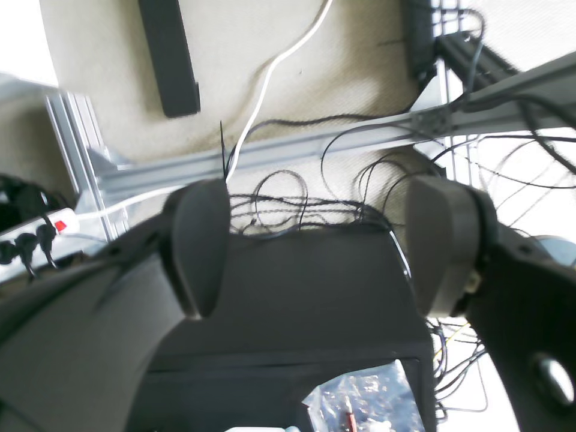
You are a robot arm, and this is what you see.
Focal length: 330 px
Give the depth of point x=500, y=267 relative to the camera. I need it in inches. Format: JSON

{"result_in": 2.8}

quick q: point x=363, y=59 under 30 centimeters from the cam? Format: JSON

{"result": false}

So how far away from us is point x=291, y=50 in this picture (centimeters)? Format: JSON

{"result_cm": 71.8}

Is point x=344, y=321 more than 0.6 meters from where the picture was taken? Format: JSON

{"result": false}

